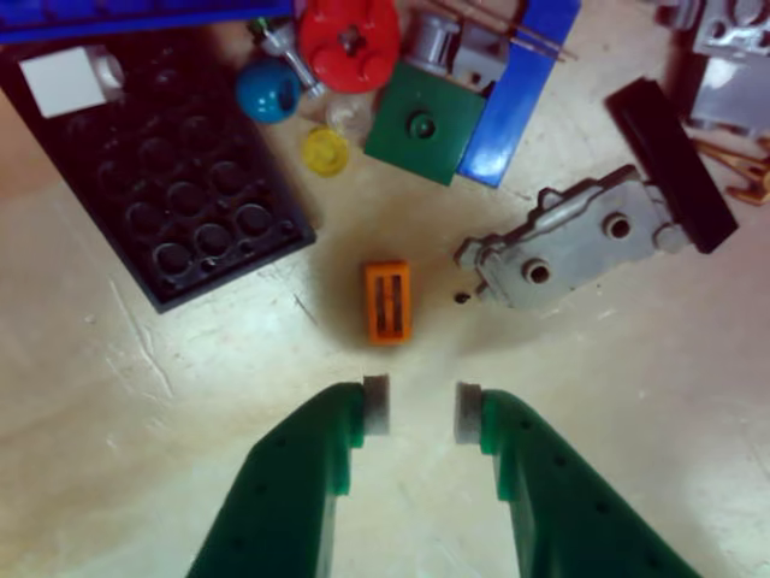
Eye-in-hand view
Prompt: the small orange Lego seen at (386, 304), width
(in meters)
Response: Best guess: 0.012 meters.

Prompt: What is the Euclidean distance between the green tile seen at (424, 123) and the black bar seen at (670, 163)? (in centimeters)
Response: It's about 5.8 centimeters.

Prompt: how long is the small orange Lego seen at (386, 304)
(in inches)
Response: That's around 0.9 inches.

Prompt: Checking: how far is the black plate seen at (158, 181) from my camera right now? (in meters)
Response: Roughly 0.104 meters from the viewpoint.

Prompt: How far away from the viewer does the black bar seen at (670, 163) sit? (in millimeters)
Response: Looks like 97 millimeters.

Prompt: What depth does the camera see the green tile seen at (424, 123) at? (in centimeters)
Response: The green tile seen at (424, 123) sits about 9.8 centimeters away.

